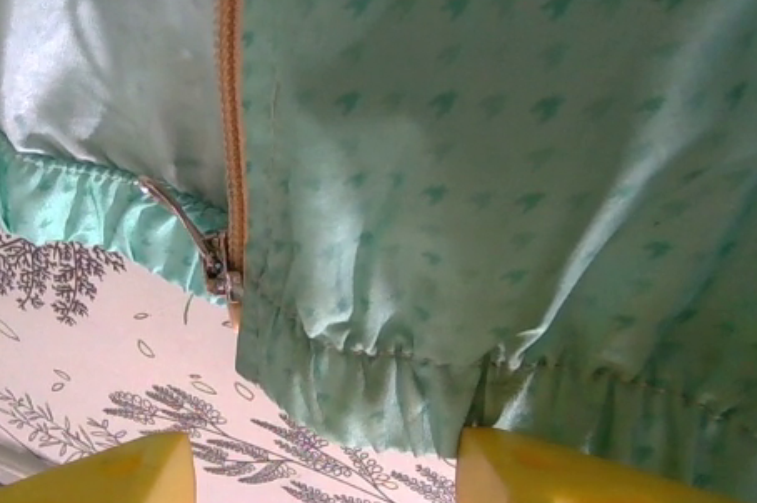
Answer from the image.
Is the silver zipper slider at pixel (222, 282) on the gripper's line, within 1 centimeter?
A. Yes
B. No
B. No

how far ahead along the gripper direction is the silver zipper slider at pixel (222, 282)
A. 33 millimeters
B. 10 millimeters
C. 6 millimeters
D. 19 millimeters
A. 33 millimeters

